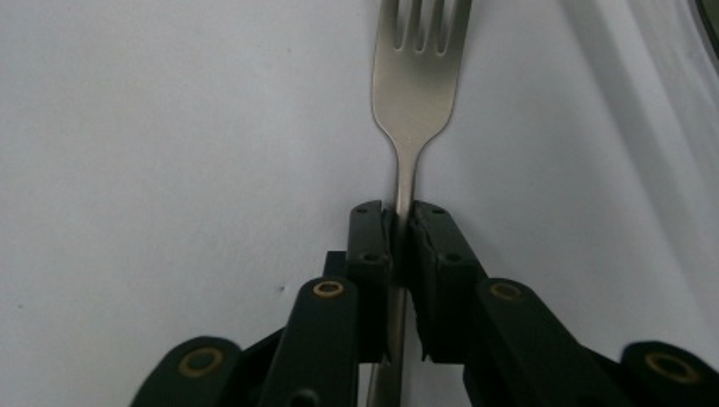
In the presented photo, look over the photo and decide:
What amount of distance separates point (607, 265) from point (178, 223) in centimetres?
12.6

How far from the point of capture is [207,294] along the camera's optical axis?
0.11m

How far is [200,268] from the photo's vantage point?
4.22 inches

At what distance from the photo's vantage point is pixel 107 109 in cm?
10.1

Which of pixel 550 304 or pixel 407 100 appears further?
pixel 550 304

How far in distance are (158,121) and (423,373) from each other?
10.3 cm

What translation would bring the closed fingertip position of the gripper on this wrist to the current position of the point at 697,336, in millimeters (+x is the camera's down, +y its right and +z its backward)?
(32, 95, 0)

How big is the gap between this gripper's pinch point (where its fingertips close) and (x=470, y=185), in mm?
28

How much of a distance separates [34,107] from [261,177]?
0.06 m

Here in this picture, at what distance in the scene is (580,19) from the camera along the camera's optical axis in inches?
3.94

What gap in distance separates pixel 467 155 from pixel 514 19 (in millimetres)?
39

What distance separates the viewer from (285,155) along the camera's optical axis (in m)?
0.10

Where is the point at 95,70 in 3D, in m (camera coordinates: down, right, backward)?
(-0.036, -0.071, -0.099)

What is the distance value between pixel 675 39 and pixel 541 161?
49 mm

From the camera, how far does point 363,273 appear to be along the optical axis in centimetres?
6.9

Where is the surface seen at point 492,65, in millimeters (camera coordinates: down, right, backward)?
(-38, 37, -101)

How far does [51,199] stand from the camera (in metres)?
0.10

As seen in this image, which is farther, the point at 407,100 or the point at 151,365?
the point at 151,365

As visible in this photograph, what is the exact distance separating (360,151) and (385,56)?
26 millimetres

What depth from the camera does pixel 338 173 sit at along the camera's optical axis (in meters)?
0.10

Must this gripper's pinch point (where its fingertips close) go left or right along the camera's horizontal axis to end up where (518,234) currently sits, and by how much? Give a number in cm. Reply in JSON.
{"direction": "right", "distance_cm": 3.7}

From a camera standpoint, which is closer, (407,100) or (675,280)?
(407,100)

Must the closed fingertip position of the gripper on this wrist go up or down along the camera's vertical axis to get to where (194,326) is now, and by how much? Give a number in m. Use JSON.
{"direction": "down", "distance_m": 0.028}

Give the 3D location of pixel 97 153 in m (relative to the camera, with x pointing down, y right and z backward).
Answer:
(-0.014, -0.073, -0.102)

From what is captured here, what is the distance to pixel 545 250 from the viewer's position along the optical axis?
4.23 inches
